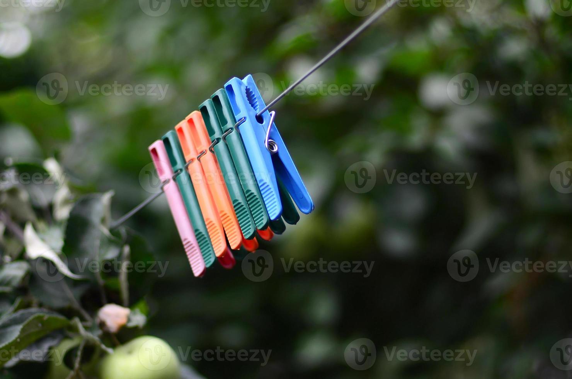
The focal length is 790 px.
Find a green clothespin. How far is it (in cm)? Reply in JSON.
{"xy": [240, 159], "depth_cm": 38.3}
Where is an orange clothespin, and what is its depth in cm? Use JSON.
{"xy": [214, 177], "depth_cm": 39.7}
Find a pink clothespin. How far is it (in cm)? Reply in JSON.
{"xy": [177, 207], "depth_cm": 42.3}
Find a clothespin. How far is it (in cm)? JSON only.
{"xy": [266, 148], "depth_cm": 38.1}
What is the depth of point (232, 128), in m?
0.389
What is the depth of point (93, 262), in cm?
43.9
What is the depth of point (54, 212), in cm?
51.4
